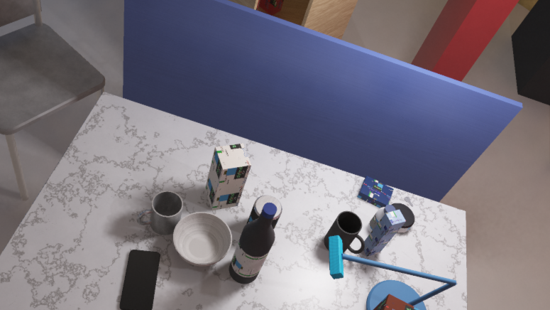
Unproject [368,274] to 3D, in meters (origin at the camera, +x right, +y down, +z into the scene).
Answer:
(0.253, 0.321, 1.427)

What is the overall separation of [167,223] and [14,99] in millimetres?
981

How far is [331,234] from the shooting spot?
140.3 centimetres

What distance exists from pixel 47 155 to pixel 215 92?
1031 mm

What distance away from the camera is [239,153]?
132.5cm

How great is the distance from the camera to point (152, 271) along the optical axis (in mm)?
1286

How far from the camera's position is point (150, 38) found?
5.360 feet

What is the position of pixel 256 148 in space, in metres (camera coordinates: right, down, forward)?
(-0.055, -0.018, 1.597)

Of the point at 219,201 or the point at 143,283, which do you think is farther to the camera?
the point at 219,201

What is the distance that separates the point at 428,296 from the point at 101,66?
208.0cm

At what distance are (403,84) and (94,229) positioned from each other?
935 mm

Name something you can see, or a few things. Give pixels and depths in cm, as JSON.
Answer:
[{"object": "mug", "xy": [349, 226], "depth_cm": 143.8}, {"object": "phone", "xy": [140, 281], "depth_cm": 126.4}, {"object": "box", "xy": [383, 232], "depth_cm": 136.3}]

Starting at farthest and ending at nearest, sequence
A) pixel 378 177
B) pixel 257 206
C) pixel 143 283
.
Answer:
pixel 378 177, pixel 257 206, pixel 143 283

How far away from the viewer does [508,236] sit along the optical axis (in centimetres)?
269.2

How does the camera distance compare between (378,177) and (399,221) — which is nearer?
(399,221)

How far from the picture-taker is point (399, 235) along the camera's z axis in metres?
1.527

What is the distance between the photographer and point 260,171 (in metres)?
1.549

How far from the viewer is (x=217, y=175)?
4.378ft
